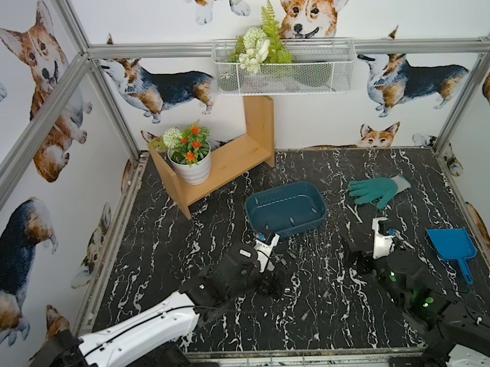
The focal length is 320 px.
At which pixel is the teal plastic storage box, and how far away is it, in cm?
(273, 212), 107.6 cm
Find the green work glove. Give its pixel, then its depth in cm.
(384, 189), 110.4 cm
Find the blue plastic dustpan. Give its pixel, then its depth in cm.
(455, 243), 97.4 cm
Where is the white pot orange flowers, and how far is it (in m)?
(189, 153), 0.945 m
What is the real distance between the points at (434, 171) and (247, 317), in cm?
83.4
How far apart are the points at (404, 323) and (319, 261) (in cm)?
27.0
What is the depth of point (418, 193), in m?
1.116
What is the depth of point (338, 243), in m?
0.985
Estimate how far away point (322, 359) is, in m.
0.787
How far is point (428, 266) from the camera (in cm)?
94.1
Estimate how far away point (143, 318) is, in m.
0.509
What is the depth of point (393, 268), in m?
0.632
